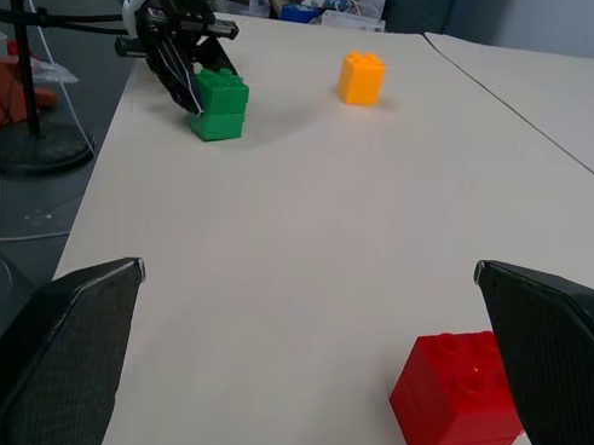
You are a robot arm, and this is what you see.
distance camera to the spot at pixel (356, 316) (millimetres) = 225
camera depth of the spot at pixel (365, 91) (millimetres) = 450
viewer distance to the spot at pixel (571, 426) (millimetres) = 71
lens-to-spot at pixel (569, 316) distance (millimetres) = 72
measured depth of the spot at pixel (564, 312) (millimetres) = 73
